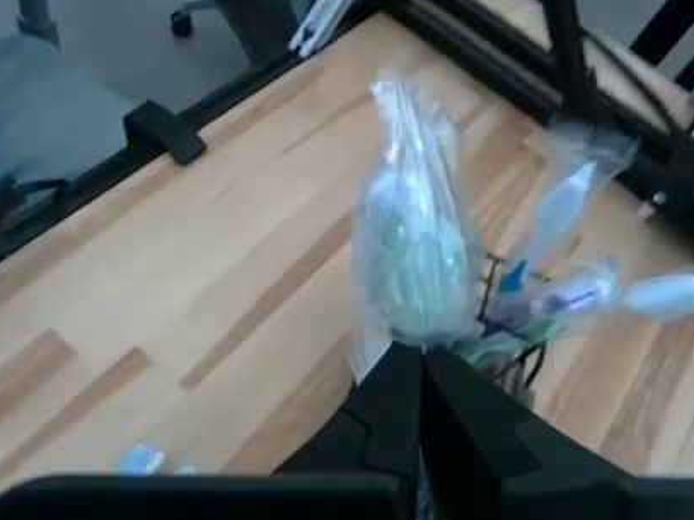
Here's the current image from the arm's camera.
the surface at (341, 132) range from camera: 448mm
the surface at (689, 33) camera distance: 1269mm
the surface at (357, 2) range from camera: 531mm
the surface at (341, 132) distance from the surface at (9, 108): 399mm
